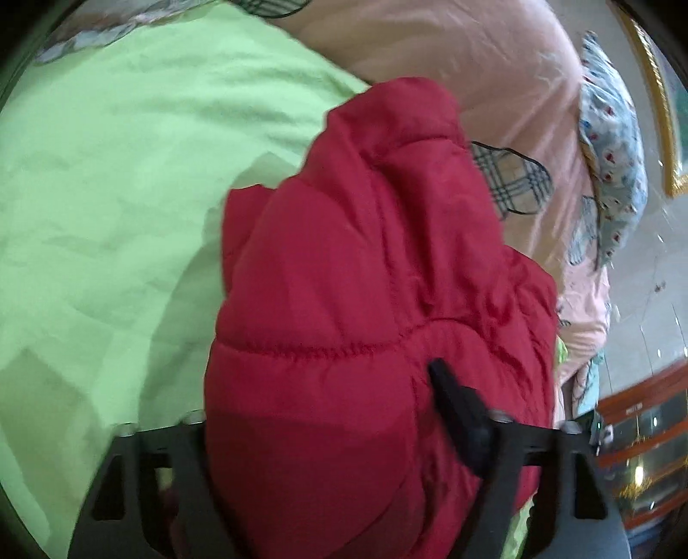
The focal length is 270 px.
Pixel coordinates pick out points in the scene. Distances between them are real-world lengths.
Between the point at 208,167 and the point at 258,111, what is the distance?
8.6 centimetres

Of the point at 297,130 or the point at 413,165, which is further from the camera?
the point at 297,130

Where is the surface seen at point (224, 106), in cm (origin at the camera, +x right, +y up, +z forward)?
(-10.7, 16.0, 17.1)

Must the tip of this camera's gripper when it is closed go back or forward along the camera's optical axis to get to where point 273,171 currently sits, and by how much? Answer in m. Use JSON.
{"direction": "forward", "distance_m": 0.067}

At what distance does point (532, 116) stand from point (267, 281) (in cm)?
47.6

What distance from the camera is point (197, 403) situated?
4.70 inches

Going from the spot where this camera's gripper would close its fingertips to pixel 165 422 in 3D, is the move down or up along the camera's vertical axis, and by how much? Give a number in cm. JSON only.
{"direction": "down", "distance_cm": 3.5}

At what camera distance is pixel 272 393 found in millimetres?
66

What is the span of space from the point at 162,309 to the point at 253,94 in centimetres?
20.3

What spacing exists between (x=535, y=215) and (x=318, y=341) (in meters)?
0.574

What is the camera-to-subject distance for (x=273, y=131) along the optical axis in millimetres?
201

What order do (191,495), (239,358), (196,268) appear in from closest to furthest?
1. (191,495)
2. (239,358)
3. (196,268)

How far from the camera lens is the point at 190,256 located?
0.139 m

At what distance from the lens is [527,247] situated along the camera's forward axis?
20.31 inches

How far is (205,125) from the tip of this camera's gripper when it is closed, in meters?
0.199

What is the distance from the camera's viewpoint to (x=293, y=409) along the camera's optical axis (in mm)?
65

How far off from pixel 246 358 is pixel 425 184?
0.099 m

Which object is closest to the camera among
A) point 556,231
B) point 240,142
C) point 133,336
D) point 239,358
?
point 239,358

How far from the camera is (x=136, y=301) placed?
0.356ft

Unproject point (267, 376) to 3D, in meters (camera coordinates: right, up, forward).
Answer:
(-0.022, -0.024, 0.068)

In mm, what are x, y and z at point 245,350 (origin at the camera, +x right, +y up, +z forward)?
(-29, -17, 71)

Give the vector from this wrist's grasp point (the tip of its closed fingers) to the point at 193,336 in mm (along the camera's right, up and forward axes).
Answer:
(-86, 10, 0)

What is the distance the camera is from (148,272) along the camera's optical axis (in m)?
0.117

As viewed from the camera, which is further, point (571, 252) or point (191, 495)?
point (571, 252)

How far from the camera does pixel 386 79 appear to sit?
0.283 meters

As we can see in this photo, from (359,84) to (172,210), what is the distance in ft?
0.916

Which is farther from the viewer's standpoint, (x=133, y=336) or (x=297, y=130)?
(x=297, y=130)
